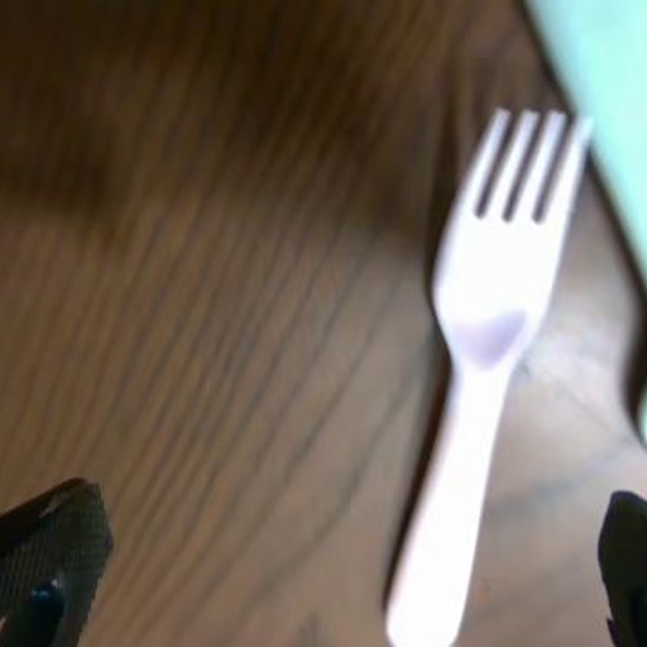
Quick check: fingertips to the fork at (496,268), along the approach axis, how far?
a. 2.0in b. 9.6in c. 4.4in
a

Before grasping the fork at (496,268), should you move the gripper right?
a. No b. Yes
b

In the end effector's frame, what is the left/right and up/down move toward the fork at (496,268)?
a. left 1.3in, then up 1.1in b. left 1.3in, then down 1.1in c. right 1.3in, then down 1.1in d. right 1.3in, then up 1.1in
d

